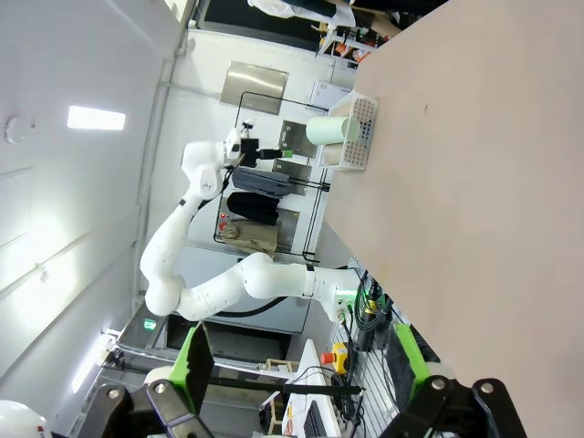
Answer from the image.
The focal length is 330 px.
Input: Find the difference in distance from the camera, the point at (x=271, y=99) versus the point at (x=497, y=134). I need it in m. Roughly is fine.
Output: 3.5 m
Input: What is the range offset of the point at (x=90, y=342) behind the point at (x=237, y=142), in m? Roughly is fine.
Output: 1.9 m
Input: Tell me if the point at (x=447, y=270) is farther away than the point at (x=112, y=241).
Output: no
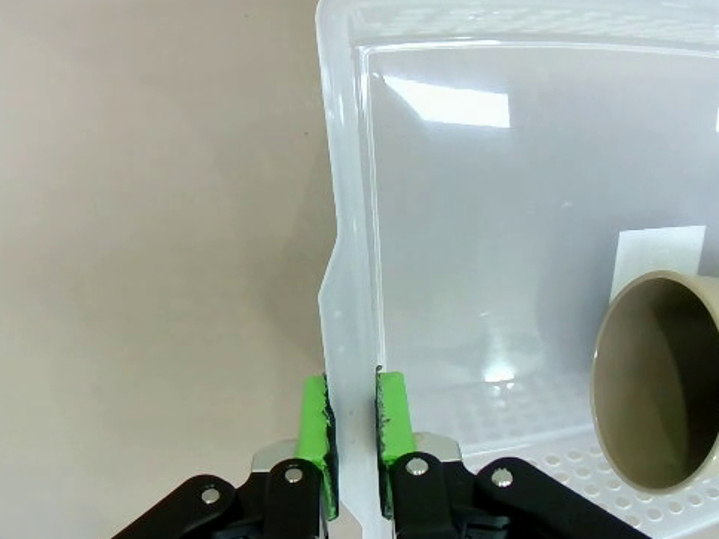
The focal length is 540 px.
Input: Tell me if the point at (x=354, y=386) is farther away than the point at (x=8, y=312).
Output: no
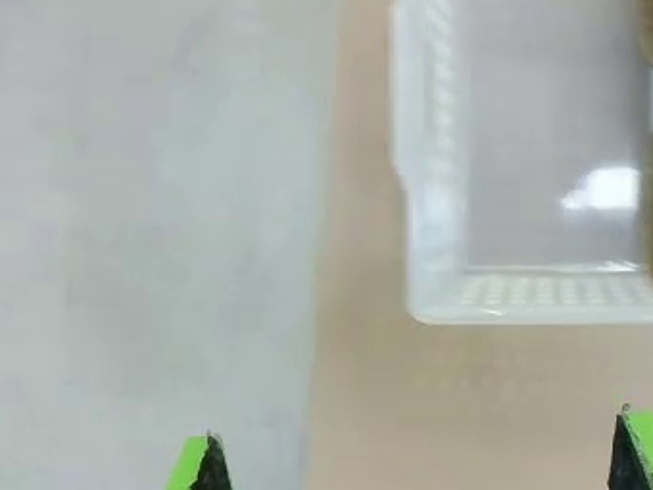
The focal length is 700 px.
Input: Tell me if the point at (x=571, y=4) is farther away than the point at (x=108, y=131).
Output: no
